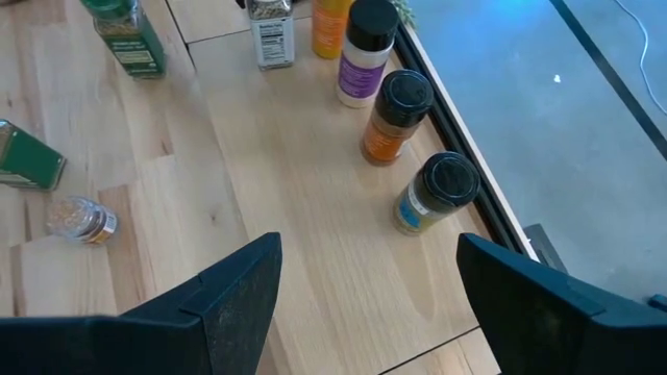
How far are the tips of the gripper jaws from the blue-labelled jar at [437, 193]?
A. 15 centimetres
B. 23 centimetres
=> A
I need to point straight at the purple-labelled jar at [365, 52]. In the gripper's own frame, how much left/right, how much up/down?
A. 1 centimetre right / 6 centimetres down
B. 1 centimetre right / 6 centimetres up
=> B
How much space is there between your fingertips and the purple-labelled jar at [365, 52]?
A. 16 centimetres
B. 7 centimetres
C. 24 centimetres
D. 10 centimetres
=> C
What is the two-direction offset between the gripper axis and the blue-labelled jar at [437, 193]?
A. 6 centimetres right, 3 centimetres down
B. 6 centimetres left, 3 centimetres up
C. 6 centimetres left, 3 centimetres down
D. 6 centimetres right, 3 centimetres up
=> A
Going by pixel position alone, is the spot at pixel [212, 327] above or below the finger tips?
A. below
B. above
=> A
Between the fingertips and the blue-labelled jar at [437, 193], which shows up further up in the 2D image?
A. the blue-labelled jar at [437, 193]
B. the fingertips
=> A
